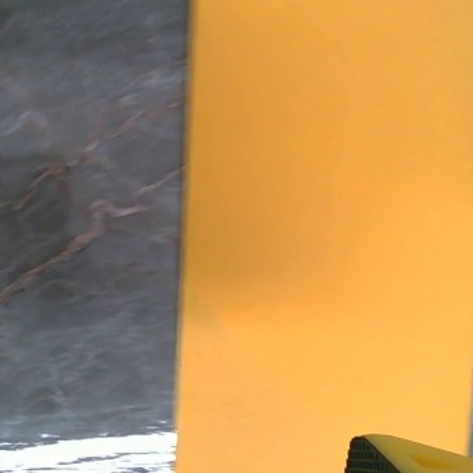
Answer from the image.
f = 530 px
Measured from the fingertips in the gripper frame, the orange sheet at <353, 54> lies 5cm to the right, 6cm up and 10cm forward.
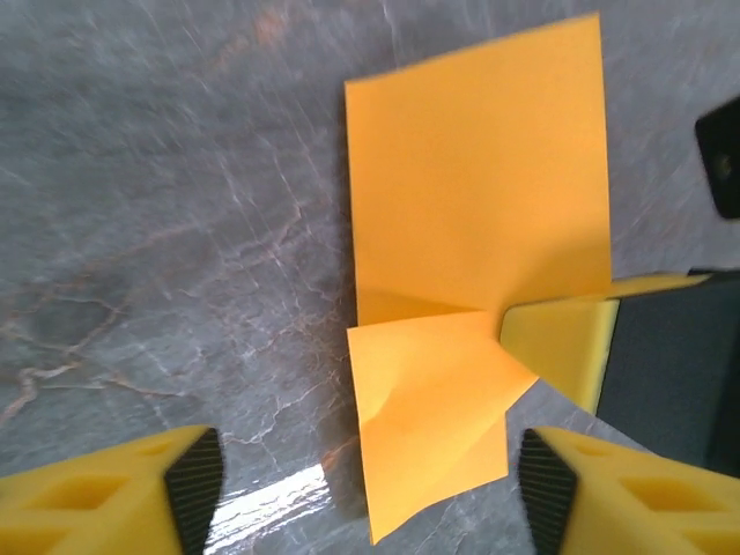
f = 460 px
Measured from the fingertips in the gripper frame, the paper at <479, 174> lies 4cm to the right, 3cm up and 10cm forward.
